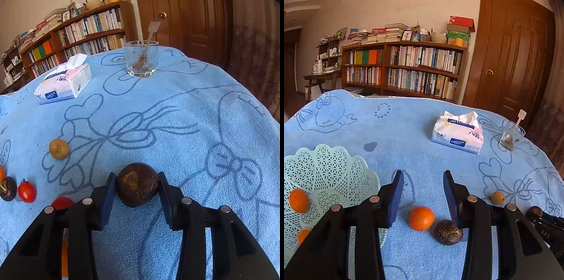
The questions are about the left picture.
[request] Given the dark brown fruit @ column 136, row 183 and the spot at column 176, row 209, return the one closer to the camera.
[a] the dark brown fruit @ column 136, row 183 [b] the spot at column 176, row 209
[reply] b
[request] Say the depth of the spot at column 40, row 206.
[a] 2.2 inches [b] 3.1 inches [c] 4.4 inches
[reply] c
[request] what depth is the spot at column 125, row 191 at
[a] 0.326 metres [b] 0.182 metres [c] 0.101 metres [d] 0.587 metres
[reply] c
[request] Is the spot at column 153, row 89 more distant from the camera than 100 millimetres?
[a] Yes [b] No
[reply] a
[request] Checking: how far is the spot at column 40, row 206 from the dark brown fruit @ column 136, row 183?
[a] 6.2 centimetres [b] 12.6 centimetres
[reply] b
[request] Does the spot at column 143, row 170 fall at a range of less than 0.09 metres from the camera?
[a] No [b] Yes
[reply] a
